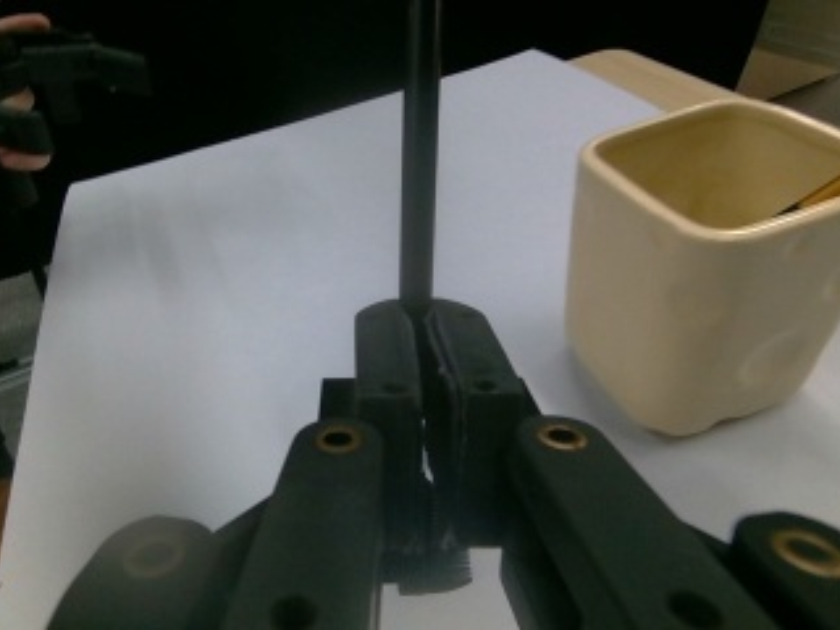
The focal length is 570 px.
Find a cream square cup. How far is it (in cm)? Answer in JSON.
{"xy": [710, 282], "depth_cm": 18.2}
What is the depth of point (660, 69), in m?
0.56
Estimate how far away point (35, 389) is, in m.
0.34
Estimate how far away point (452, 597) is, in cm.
21.3
